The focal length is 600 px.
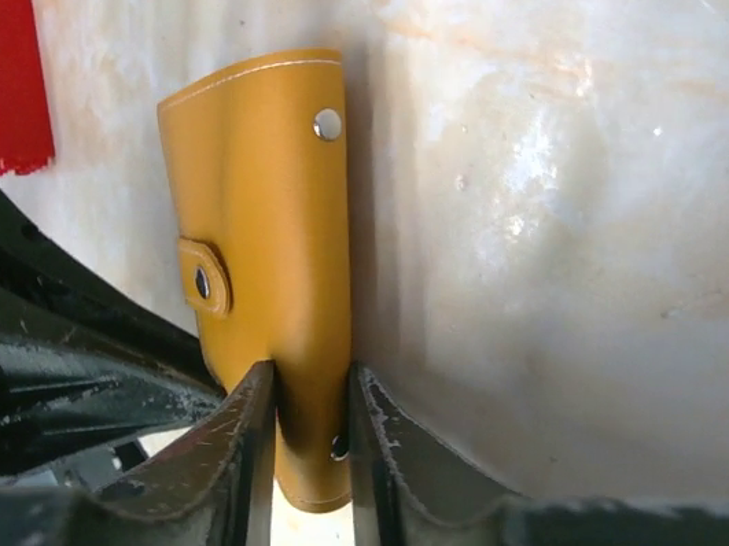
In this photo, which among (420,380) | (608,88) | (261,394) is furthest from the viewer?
(420,380)

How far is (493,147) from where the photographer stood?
0.374ft

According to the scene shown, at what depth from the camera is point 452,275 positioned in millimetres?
126

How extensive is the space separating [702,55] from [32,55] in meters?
0.35

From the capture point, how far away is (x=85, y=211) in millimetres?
310

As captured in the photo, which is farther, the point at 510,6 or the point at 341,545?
the point at 341,545

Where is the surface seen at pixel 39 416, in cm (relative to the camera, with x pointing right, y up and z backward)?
(-10.3, -4.5, -17.9)

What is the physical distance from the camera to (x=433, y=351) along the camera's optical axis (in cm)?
13.3

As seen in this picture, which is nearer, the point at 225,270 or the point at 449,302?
the point at 449,302

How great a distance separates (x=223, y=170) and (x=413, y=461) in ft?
0.29

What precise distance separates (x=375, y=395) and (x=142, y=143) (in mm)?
172

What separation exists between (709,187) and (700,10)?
0.02 m

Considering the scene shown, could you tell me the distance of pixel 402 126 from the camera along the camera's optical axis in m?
0.13

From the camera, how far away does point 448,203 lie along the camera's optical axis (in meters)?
0.12

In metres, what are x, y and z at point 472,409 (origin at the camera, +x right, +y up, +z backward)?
(0.023, -0.029, -0.127)

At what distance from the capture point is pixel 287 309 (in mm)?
133

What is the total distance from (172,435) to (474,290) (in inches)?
7.96

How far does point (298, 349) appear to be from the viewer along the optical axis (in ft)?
0.44

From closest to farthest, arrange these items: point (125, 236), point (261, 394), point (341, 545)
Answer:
point (261, 394)
point (341, 545)
point (125, 236)

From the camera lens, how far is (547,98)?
10.4 centimetres

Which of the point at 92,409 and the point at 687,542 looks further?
the point at 92,409

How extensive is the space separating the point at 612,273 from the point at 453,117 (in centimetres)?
4.3

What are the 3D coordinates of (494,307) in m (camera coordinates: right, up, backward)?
(0.026, -0.007, -0.119)
